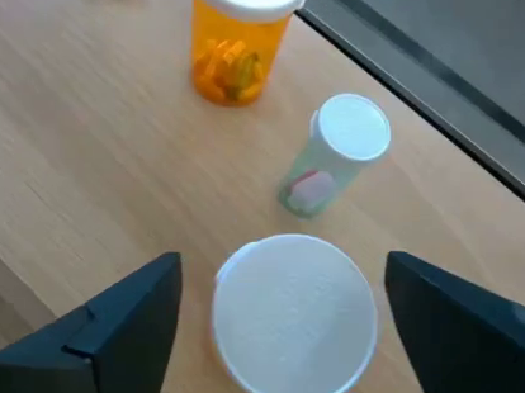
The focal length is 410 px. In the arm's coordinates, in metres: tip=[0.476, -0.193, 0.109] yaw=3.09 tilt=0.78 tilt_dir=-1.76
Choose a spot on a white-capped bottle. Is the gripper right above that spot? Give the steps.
White-capped bottle: pixel (294, 313)
Spot straight below the gripper: (292, 278)
Error right in the image ≈ 0.000 m
Error up in the image ≈ -0.009 m
Image right, in the arm's axes = (cos(yaw), sin(yaw)) = (cos(3.09), sin(3.09)) = (-0.999, 0.052)
Image up, in the arm's axes = (-sin(yaw), cos(yaw)) = (-0.052, -0.999)
Move = error right × image right + error up × image up = 0.000 × (-0.999, 0.052) + (-0.009) × (-0.052, -0.999) = (0.000, 0.009) m
Goal = tip + move = (0.476, -0.193) + (0.000, 0.009) = (0.476, -0.184) m
Length of the move = √(0.000² + 0.009²) = 0.009 m
Lined up (within 0.02 m)? 0.009 < 0.02, so yes
